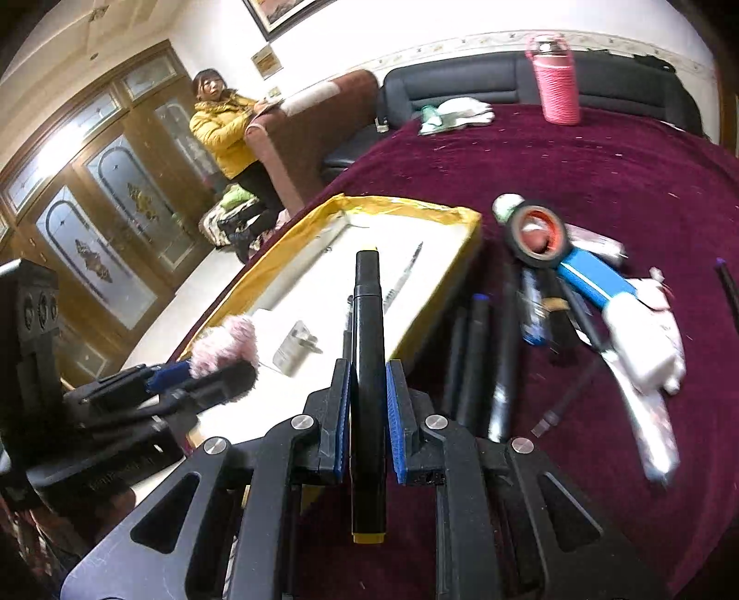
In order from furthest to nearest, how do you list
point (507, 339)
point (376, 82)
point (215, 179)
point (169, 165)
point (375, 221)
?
point (215, 179) → point (169, 165) → point (376, 82) → point (375, 221) → point (507, 339)

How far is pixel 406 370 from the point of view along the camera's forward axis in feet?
0.615

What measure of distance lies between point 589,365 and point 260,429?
0.254m

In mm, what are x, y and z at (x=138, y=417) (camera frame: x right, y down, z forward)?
(-99, 51, 87)

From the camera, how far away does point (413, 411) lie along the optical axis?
0.086 m

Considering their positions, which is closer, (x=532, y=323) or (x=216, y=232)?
(x=532, y=323)

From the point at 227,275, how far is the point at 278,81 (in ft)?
5.874

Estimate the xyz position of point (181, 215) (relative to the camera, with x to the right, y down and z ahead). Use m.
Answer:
(-2.006, -0.943, 2.532)

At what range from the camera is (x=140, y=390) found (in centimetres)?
13.7

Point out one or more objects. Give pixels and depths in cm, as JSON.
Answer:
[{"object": "maroon cloth", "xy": [577, 165], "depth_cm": 28.2}, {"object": "plug adapter", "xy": [295, 348], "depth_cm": 23.6}, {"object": "black marker", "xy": [367, 369], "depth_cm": 11.7}]

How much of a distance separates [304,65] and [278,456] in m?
2.519

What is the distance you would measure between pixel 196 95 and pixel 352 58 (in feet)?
3.539

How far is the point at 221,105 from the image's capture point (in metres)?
1.133

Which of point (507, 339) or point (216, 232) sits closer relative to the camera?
point (507, 339)

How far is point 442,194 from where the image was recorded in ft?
1.134

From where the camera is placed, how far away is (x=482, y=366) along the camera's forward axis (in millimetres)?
171

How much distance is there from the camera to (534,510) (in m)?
0.043

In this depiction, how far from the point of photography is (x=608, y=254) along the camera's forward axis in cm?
17.4
